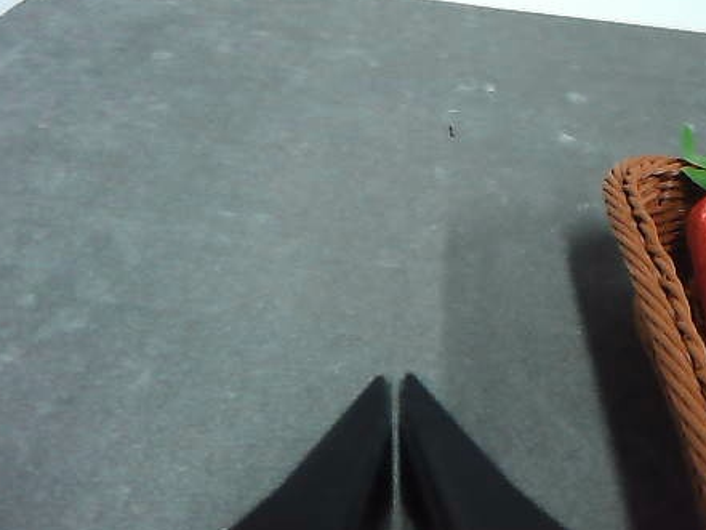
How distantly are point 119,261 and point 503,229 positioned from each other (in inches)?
7.64

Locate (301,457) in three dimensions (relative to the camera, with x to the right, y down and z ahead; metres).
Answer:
(-0.018, 0.068, 0.264)

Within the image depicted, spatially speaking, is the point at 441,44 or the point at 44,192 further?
the point at 441,44

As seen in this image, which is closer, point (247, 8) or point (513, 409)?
point (513, 409)

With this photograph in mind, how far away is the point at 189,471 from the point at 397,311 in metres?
0.116

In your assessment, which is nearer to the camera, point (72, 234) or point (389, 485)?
point (389, 485)

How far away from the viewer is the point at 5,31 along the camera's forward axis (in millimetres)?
554

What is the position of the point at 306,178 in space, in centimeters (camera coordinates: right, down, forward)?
(-2.7, -5.0, 41.7)

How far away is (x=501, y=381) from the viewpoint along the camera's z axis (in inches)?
11.78

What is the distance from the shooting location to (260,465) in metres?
0.261

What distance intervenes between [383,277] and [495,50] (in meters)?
0.342

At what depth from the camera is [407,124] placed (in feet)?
1.580

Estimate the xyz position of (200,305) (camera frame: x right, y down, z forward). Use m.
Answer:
(-0.066, 0.017, 0.325)

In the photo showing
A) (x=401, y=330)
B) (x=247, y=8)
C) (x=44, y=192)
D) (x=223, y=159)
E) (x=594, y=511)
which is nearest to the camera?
(x=594, y=511)

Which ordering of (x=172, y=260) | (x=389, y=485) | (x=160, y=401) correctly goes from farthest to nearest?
1. (x=172, y=260)
2. (x=160, y=401)
3. (x=389, y=485)

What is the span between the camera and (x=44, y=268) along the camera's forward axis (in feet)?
1.105

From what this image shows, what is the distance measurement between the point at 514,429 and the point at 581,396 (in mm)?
37

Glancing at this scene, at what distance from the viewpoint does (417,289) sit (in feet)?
1.128

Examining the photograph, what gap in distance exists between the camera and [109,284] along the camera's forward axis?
332 mm

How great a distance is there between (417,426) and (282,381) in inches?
7.49

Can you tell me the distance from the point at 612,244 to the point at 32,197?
30.2cm

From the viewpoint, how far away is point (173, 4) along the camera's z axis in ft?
2.099

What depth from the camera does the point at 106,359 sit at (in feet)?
0.970
